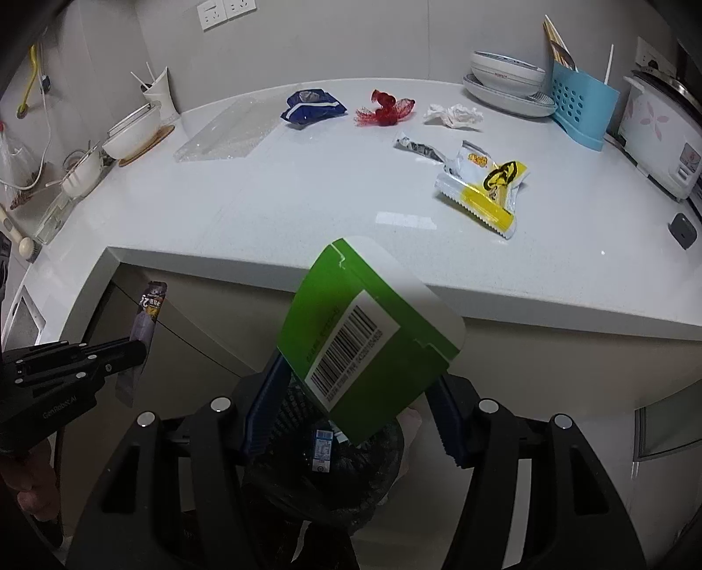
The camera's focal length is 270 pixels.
What is the depth separation between the sachet at (147, 320) and the white counter at (307, 184), the farther of the two in cm? Reply in plain English. That's about 8cm.
Distance, the silver wrapper at (417, 147) to the sachet at (147, 320) in cm? Reply in plain English. I'd say 30cm.
Of the point at (513, 487) and the silver wrapper at (417, 147), is the latter farther from the camera? yep
Find the distance between the blue wrapper at (314, 108) and the camera. (in cm) Reply in plain English. About 32cm.
Between the green carton at (364, 333) and the point at (493, 334), which is nearer the lens? Reply in plain English. It's the green carton at (364, 333).
Estimate the true distance between the white counter at (307, 184) and the green carton at (364, 333). (in cm) Reply in plain English. Looks like 21cm.
